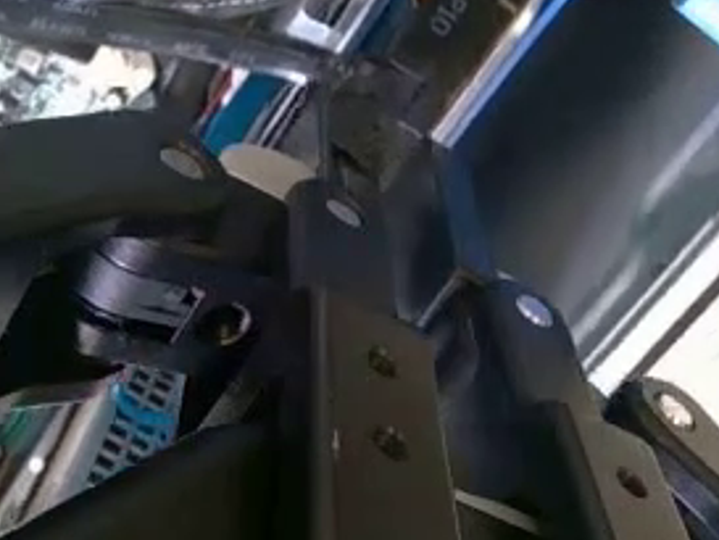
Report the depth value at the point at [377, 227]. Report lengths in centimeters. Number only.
12.0
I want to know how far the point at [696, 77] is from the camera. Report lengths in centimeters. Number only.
21.9
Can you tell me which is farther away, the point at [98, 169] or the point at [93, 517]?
point at [98, 169]
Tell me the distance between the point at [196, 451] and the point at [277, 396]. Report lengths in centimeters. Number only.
1.1
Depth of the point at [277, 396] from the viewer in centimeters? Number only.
9.2
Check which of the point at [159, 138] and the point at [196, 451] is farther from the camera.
point at [159, 138]
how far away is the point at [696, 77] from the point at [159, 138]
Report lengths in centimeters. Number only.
14.5
